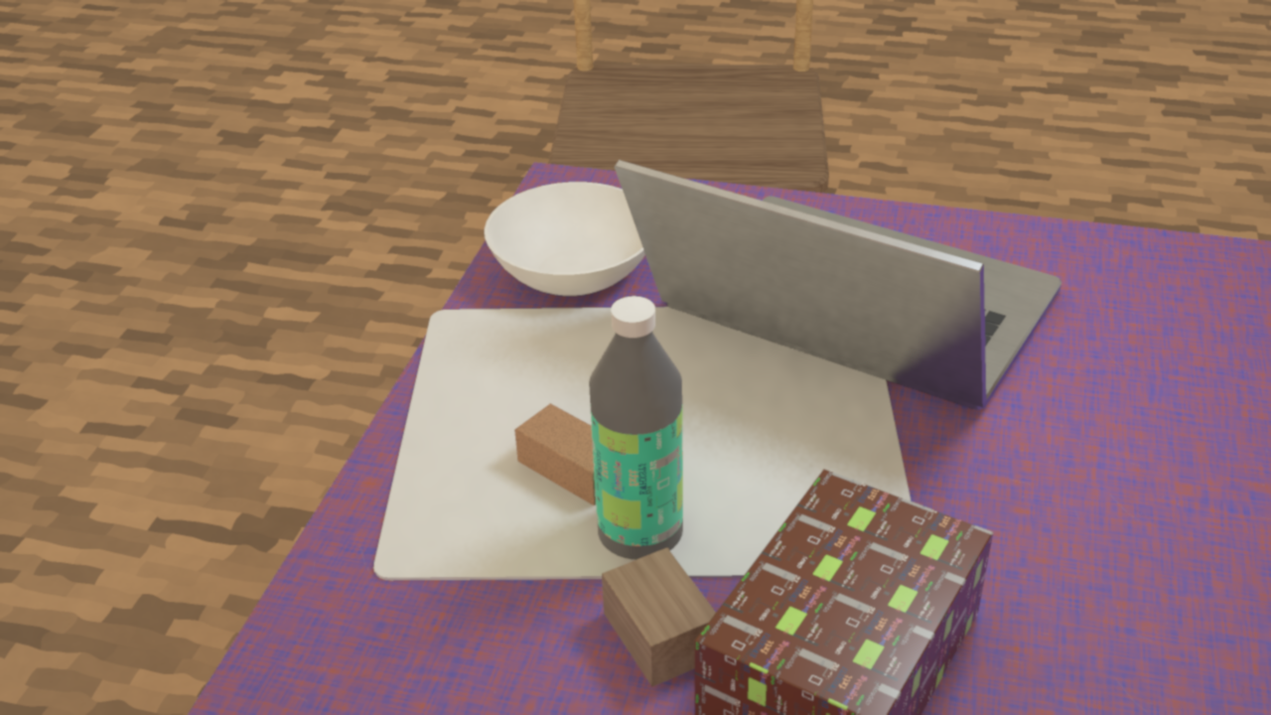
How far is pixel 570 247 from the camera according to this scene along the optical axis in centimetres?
137.6

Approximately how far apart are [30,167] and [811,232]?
2.580 meters

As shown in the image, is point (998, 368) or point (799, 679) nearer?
point (799, 679)

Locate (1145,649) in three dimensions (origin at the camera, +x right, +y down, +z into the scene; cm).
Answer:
(35.7, 20.5, 95.7)

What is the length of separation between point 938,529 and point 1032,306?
394 millimetres

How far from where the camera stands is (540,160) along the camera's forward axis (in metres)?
3.086

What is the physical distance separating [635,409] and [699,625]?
0.153 metres

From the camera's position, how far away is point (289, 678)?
3.139 ft

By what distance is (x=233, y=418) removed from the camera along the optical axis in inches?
94.15

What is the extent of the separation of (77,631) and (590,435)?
4.119 feet

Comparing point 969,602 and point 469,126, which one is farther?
point 469,126

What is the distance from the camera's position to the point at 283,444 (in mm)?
2333

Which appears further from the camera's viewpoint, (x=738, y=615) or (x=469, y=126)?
(x=469, y=126)

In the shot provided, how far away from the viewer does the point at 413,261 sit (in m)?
2.771

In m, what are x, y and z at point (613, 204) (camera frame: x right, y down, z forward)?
(-0.022, -0.154, 1.374)

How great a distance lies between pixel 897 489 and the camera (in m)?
1.088

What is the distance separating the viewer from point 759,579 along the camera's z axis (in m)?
0.905
